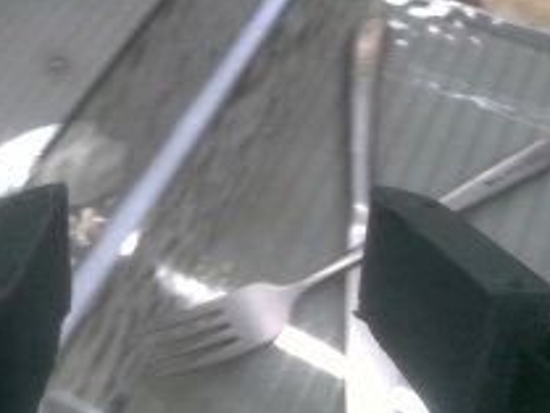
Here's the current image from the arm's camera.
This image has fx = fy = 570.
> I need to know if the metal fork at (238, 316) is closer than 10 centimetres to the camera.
No.
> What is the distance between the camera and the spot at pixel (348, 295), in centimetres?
~23.7 centimetres.
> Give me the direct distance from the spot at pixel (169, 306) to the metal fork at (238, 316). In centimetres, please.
~2.7 centimetres.
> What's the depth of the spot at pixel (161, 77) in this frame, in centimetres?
~23.0 centimetres.
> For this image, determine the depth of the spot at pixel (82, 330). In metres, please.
~0.153 metres.
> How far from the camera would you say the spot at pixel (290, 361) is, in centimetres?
~22.6 centimetres.
